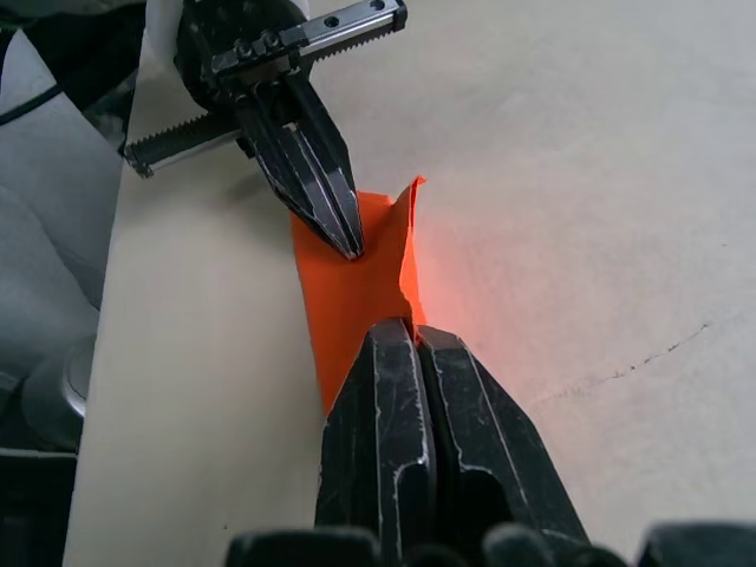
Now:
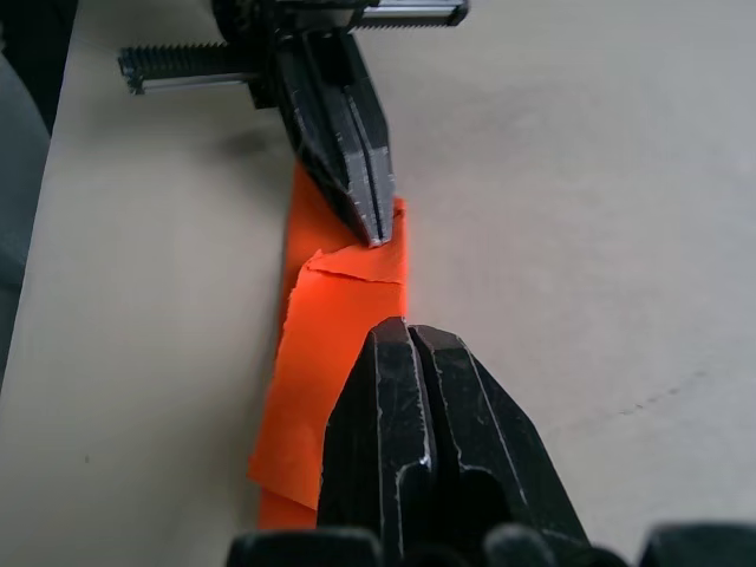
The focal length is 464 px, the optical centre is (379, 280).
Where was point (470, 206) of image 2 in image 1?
[444, 199]
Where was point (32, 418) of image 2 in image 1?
[98, 449]
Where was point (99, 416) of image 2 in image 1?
[145, 441]
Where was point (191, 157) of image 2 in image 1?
[204, 212]
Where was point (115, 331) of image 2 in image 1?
[153, 370]
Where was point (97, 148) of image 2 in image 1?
[133, 221]
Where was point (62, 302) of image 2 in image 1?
[114, 354]
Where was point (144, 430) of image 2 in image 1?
[179, 448]
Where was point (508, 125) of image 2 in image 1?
[480, 112]
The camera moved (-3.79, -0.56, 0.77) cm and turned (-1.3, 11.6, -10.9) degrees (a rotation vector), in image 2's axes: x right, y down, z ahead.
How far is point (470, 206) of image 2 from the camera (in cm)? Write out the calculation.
Match in image 1: (444, 199)
Lens distortion: small
Corrected for the turn = (444, 199) rotated by (1.3, -11.6, 10.9) degrees = (365, 194)
Shift in x = 365 - 470 = -105 px
Pixels from centre = 365 - 379 = -14 px
Depth = (focal length * move right - pixels from centre * move ahead) / shift = (464 * (-3.79) - (-14) * 0.77) / (-105) = (-1758.56 - (-10.78)) / (-105) = -1747.78 / (-105) = 16.6 cm
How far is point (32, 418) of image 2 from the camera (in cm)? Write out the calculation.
Match in image 1: (98, 449)
Lens distortion: small
Corrected for the turn = (98, 449) rotated by (1.3, -11.6, 10.9) degrees = (-80, 390)
Shift in x = -80 - 32 = -112 px
Pixels from centre = -80 - 379 = -459 px
Depth = (focal length * move right - pixels from centre * move ahead) / shift = (464 * (-3.79) - (-459) * 0.77) / (-112) = (-1758.56 - (-353.43)) / (-112) = -1405.13 / (-112) = 12.5 cm
